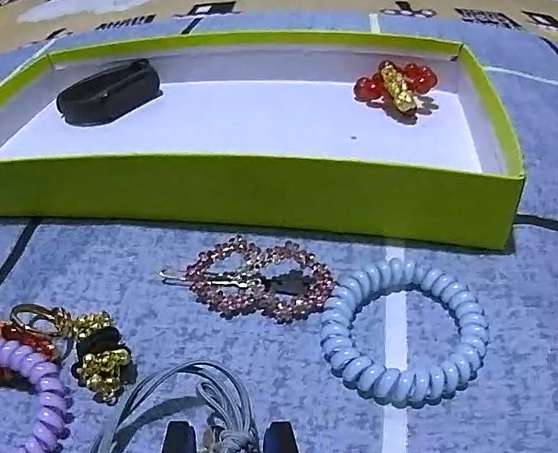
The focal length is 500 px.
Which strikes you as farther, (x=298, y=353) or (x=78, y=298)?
(x=78, y=298)

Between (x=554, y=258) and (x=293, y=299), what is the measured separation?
4.13 inches

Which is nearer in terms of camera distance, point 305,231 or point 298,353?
point 298,353

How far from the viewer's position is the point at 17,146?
10.77 inches

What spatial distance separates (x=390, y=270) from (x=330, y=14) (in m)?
0.318

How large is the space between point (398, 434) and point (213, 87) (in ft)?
0.789

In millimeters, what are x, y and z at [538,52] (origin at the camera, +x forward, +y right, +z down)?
(353, 214, -150)

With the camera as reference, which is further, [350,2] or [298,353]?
[350,2]

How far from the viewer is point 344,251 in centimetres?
18.3

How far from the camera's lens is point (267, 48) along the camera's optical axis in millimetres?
298

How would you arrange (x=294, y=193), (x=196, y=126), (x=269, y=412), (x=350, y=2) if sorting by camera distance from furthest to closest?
1. (x=350, y=2)
2. (x=196, y=126)
3. (x=294, y=193)
4. (x=269, y=412)

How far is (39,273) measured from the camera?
0.182 metres

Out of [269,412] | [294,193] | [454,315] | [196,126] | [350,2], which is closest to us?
[269,412]

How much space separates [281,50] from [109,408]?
237 mm

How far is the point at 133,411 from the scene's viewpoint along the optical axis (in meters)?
0.134

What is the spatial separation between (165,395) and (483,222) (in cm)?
12.5

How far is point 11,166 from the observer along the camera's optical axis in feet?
0.629

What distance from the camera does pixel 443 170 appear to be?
0.535 ft

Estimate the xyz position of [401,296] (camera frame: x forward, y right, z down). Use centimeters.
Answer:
(16.6, 4.2, 2.3)

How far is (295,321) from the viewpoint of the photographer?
6.27 inches

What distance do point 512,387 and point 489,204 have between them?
0.064 m

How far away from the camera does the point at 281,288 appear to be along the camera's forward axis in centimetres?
16.7

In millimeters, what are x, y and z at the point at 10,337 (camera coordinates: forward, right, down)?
(149, -91, 36)
